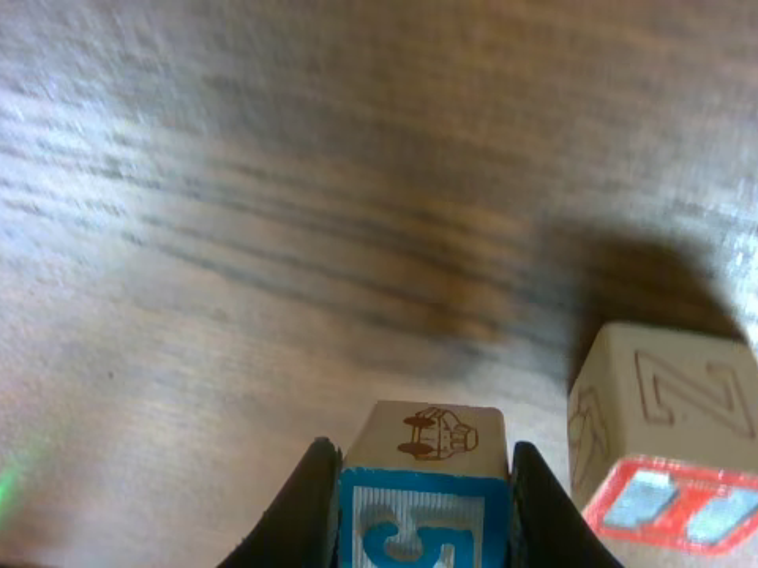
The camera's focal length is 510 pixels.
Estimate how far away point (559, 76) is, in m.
0.07
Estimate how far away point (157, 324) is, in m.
0.13
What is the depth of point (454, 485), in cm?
7.8
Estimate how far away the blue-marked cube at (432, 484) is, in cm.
8.0
